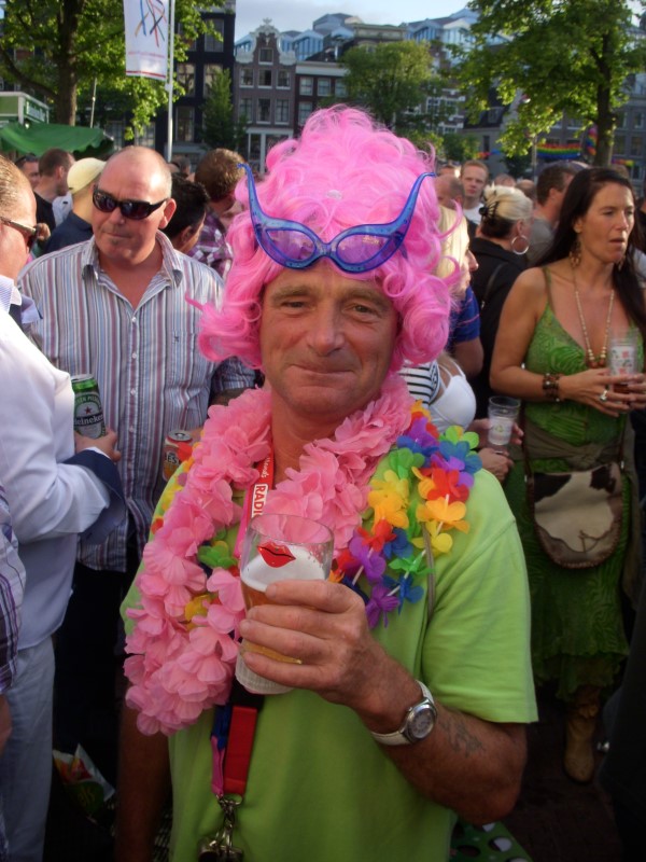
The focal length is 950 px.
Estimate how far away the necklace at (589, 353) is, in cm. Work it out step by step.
Edge pixels: (573, 268), (602, 366)
Real size ≈ 25.9 cm
Size in pixels = √((602 − 573)² + (366 − 268)²) = 102 px
Depth = focal length × real size ÷ size in pixels = 950 × 25.9 ÷ 102 = 241.2 cm
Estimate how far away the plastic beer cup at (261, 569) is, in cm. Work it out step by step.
Edge pixels: (295, 516), (256, 694)
Real size ≈ 16.1 cm
Size in pixels = √((295 − 256)² + (694 − 516)²) = 182 px
Depth = focal length × real size ÷ size in pixels = 950 × 16.1 ÷ 182 = 84.0 cm
